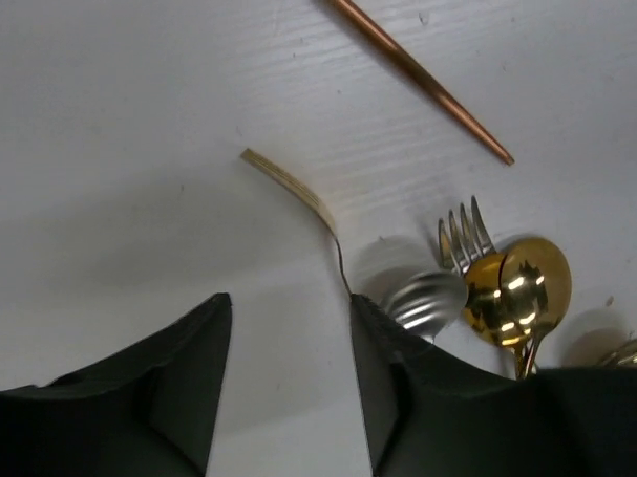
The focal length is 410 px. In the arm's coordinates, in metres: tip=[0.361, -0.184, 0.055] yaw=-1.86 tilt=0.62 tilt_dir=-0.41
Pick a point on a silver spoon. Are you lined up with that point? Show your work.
Silver spoon: at (428, 301)
Where the gripper would land, going straight down: (283, 267)
Offset right in the picture ≈ 0.063 m
Offset up in the picture ≈ -0.012 m
Picture right, in the arm's axes = (cos(yaw), sin(yaw)) = (cos(-1.86), sin(-1.86)) = (-0.285, -0.958)
Picture up, in the arm's axes = (-sin(yaw), cos(yaw)) = (0.958, -0.285)
Move = offset right × picture right + offset up × picture up = 0.063 × (-0.285, -0.958) + (-0.012) × (0.958, -0.285) = (-0.029, -0.057) m
Target = tip + move = (0.361, -0.184) + (-0.029, -0.057) = (0.332, -0.241) m
Distance to move = √((-0.029)² + (-0.057)²) = 0.064 m
Lined up (within 0.02 m)? 0.064 ≥ 0.02, so no
